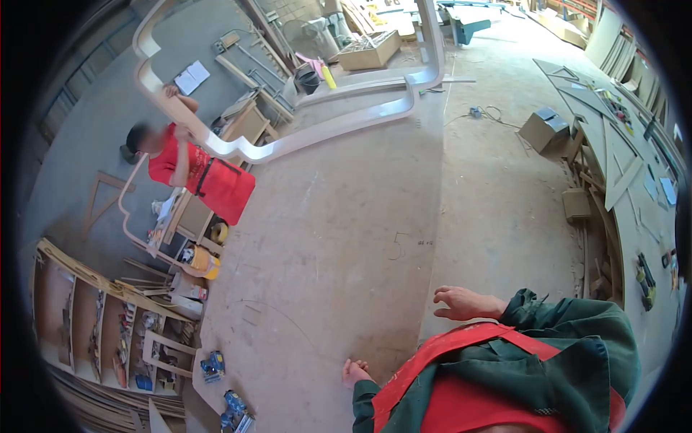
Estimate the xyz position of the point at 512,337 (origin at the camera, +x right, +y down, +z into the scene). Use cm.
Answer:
(22.5, 15.9, 22.5)

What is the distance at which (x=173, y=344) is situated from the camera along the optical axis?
1325 millimetres

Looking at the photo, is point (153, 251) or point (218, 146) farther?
point (153, 251)

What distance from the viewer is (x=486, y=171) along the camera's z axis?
5.458ft

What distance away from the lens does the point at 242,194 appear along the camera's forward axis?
5.073 ft

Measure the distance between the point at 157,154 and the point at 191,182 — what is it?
1.188ft

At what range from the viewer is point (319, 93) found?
1551mm

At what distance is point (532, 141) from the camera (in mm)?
1569

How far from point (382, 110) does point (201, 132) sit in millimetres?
1079

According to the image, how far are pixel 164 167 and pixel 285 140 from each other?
80.2 cm

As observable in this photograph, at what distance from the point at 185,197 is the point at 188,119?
105.4 cm

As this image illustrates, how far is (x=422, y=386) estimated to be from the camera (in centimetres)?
23.5

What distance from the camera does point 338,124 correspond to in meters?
1.205

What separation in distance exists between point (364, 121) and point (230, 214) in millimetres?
1162

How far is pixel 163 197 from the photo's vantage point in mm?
1754

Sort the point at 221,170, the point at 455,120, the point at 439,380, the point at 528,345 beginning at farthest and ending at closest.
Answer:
the point at 455,120, the point at 221,170, the point at 439,380, the point at 528,345

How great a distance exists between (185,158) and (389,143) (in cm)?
114.9

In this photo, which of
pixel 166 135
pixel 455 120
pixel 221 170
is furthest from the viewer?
pixel 455 120

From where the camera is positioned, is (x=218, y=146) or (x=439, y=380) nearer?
(x=439, y=380)

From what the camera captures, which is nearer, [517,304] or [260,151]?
[517,304]

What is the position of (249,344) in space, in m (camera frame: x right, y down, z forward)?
(-0.428, 0.488, 0.740)

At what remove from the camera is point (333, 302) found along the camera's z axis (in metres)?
0.734

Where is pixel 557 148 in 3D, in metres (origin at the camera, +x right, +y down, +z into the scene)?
(2.066, -0.779, 1.423)
